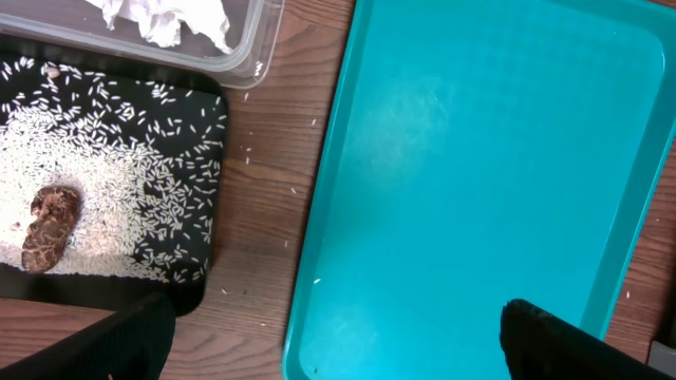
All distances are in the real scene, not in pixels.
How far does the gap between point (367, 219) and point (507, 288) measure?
0.508 feet

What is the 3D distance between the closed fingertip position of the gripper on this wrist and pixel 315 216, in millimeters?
204

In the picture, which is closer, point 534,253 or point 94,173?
point 94,173

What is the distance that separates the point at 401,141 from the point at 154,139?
0.675 ft

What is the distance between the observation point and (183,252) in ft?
0.965

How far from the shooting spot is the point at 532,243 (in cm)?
32.2

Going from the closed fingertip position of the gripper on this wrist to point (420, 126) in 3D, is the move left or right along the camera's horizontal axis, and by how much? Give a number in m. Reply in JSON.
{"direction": "right", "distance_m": 0.072}

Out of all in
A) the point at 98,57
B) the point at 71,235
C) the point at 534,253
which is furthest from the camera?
the point at 534,253

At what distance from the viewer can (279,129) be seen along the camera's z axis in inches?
11.38

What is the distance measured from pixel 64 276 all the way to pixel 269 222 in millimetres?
178

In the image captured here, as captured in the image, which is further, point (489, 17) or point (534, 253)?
point (534, 253)

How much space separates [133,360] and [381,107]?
0.254 metres

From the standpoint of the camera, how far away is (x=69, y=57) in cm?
26.1

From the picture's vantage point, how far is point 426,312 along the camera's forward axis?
1.064ft

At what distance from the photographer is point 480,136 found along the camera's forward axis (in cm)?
30.2

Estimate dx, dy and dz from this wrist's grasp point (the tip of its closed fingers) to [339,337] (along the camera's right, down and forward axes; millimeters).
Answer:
(2, 103, 225)

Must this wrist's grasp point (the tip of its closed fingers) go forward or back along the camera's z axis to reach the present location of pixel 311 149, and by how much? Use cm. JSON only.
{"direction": "forward", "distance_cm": 19.8}

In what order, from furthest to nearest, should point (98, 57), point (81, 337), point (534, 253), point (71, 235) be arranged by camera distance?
point (534, 253), point (71, 235), point (98, 57), point (81, 337)

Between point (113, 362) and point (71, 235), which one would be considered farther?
point (71, 235)

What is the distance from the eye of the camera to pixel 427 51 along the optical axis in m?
0.288

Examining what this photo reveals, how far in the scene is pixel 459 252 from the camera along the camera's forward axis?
318 mm

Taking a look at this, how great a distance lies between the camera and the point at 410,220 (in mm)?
309

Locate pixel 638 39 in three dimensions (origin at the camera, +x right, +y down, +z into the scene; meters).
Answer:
(0.264, -0.134, 0.300)

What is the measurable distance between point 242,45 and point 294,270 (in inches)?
7.65

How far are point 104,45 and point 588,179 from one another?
1.417 feet

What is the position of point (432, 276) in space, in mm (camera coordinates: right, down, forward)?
(87, 79, 319)

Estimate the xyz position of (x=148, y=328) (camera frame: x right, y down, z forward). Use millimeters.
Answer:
(-46, 33, 83)
